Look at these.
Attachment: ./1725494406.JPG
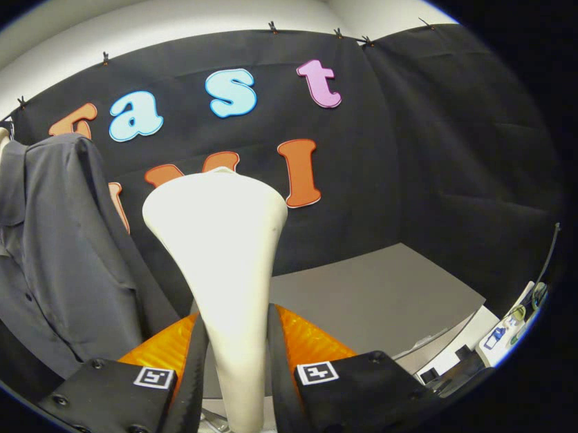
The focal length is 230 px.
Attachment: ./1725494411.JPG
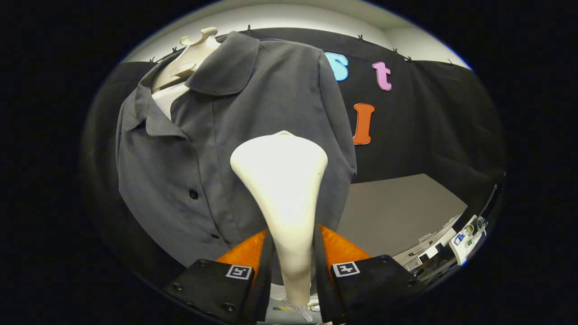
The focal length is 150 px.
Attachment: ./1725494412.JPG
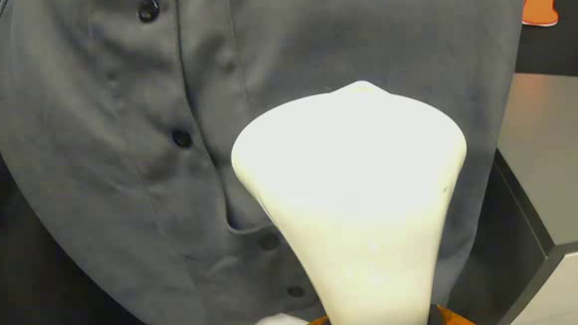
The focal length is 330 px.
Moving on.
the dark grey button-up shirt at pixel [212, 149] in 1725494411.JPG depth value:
0.165m
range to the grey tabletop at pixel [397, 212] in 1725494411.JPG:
0.315m
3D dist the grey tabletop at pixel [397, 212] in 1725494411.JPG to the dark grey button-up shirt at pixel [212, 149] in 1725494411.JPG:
0.449m
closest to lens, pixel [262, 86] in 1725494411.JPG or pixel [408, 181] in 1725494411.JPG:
Pixel [262, 86] in 1725494411.JPG
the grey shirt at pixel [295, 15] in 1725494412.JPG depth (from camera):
0.168m
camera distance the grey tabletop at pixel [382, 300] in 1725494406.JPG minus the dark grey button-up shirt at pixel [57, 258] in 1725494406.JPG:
0.206m
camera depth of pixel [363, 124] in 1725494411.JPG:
0.883m
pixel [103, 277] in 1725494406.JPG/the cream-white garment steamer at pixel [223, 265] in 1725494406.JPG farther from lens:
Pixel [103, 277] in 1725494406.JPG
